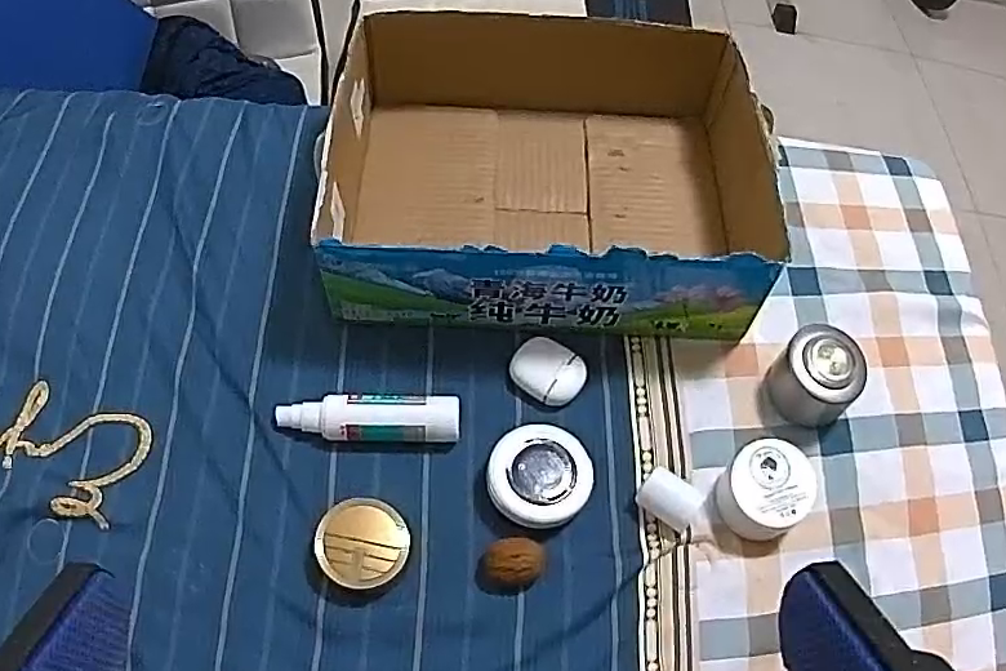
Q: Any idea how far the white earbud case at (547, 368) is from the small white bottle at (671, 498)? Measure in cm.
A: 13.5 centimeters
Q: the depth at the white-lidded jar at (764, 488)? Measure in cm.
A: 52.3 centimeters
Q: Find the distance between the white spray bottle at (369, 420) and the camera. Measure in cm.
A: 56.4 centimeters
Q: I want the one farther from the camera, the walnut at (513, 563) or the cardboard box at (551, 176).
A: The cardboard box
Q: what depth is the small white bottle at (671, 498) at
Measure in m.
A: 0.531 meters
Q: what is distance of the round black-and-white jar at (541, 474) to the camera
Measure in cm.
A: 54.4 centimeters
